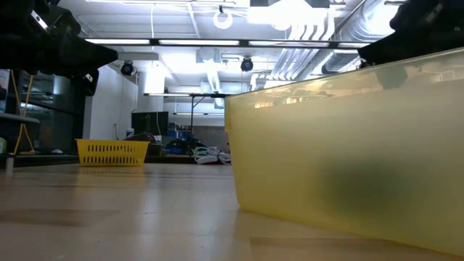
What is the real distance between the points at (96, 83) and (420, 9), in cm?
60.0
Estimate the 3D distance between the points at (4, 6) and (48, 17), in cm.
6.0
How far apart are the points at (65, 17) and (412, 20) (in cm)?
59.0
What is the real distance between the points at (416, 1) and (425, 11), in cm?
2.1
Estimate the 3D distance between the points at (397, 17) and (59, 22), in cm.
58.8
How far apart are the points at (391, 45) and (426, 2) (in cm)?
6.8
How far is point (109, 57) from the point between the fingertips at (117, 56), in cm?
1.3
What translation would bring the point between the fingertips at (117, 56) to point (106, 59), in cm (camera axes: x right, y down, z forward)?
-1.3, 0.8, -0.7
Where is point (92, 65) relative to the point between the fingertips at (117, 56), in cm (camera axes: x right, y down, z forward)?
-3.8, 1.7, -0.6
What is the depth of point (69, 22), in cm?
40.7
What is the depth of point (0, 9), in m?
0.36
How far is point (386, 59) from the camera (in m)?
0.40
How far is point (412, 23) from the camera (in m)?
0.41
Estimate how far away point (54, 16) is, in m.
0.38
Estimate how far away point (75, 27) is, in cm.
42.4
